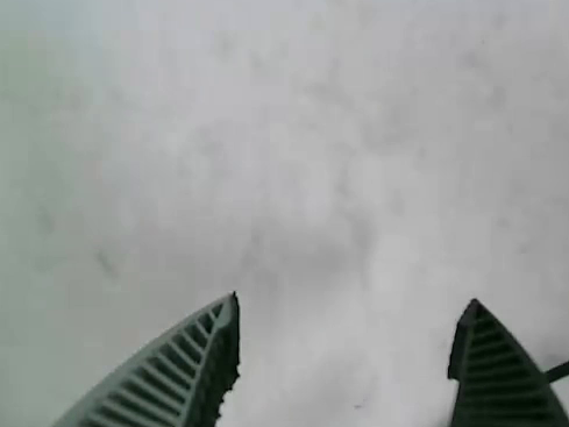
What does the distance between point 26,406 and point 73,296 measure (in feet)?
0.129

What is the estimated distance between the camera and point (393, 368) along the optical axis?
0.500 ft

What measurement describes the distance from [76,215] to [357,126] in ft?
0.296

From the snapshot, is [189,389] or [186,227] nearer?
[189,389]

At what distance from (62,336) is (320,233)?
3.45 inches

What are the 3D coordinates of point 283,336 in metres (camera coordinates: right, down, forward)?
(0.000, 0.036, 0.155)

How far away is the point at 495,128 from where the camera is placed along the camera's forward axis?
5.83 inches

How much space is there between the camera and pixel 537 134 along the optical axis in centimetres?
14.7

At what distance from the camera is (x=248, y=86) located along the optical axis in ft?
0.503

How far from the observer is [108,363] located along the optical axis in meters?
0.163

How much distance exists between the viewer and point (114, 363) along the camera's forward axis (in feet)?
0.532

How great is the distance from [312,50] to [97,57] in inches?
2.57

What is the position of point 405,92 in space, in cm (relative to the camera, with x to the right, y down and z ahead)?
(3.4, -3.4, 15.0)

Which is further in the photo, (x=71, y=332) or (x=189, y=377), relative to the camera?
(x=71, y=332)

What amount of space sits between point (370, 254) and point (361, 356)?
29 millimetres

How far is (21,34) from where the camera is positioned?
0.161 meters

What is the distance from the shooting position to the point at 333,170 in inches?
5.99

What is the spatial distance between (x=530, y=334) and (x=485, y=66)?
74 mm

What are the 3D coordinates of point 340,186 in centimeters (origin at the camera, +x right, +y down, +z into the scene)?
(1.6, -0.8, 15.2)

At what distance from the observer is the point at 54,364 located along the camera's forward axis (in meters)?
0.165
